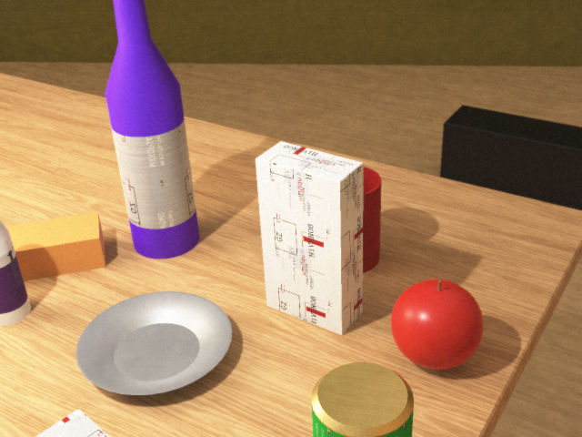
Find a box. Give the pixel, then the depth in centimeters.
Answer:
[312, 234], 67.8 centimeters

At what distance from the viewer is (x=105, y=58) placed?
4098 mm

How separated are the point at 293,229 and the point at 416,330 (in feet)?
0.47

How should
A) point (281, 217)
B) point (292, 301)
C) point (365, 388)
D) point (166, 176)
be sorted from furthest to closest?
point (166, 176) → point (292, 301) → point (281, 217) → point (365, 388)

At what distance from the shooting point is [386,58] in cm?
387.6

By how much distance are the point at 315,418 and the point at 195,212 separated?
1.336 feet

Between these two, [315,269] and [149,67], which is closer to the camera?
[315,269]

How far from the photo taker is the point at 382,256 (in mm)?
827

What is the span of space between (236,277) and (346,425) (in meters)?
0.36

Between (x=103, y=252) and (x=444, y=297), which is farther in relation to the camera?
(x=103, y=252)

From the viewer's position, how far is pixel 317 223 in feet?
2.19

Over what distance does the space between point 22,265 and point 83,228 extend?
7.4 centimetres

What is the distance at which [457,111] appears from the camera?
2.81 metres

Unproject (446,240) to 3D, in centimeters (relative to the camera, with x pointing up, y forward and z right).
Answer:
(-2.5, 84.7, 17.4)

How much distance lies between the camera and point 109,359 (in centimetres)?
69.8

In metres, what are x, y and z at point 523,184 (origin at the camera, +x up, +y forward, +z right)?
(0.121, 2.684, 0.824)

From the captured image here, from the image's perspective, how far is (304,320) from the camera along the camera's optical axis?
2.428 ft

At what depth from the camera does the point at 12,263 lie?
0.73 metres
